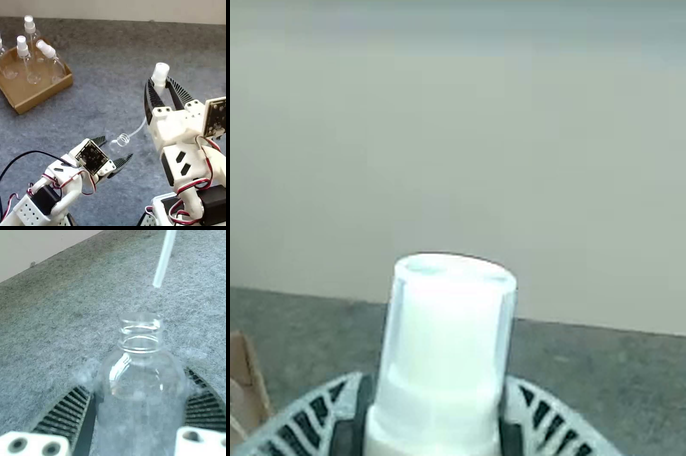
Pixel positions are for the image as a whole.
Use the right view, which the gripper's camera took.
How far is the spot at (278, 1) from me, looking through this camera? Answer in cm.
It's 49.4 centimetres away.

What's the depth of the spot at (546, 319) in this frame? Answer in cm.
About 56.4 centimetres.

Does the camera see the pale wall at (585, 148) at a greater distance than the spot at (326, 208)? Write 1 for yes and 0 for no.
0

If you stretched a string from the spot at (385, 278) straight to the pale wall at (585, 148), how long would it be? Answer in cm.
Straight line: 19.1 centimetres.

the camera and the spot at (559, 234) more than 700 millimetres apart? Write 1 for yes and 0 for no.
0

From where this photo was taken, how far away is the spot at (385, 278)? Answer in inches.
It's 23.2 inches away.

